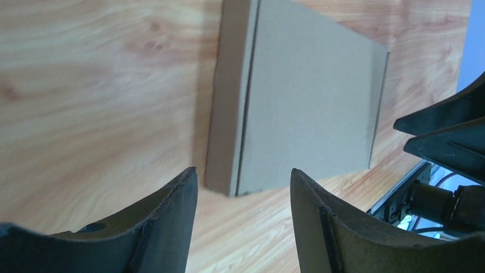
Estimate depth: the box. (in cm) No need to be exact. Return JSON.
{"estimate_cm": 21}
Across, is the box bigger than 30cm? Return JSON.
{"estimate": false}
